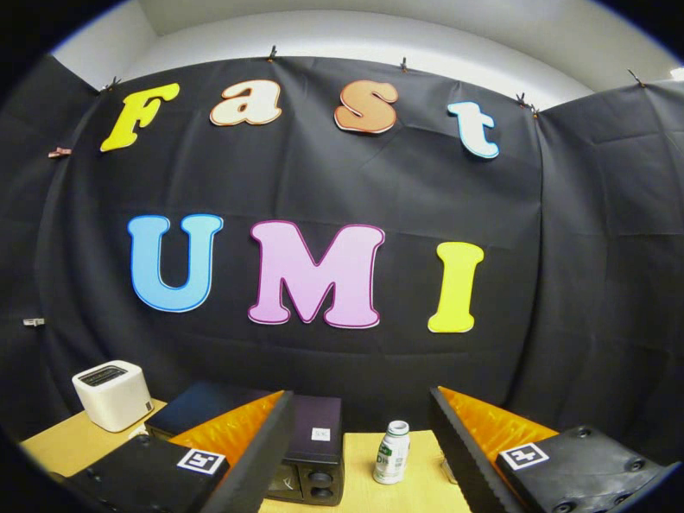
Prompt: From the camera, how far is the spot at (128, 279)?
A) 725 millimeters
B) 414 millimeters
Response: A) 725 millimeters

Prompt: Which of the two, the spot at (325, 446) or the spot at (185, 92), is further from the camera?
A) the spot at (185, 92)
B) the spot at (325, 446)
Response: A) the spot at (185, 92)

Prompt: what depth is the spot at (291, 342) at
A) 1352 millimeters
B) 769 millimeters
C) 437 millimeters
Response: B) 769 millimeters

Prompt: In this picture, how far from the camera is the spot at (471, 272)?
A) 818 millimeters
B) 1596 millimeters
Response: A) 818 millimeters

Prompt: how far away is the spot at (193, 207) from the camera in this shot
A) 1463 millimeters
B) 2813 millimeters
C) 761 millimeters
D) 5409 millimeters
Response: C) 761 millimeters

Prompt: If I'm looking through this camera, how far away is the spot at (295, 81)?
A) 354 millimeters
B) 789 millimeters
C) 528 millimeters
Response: B) 789 millimeters

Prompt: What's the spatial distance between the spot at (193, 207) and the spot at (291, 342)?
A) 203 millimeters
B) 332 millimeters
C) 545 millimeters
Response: C) 545 millimeters

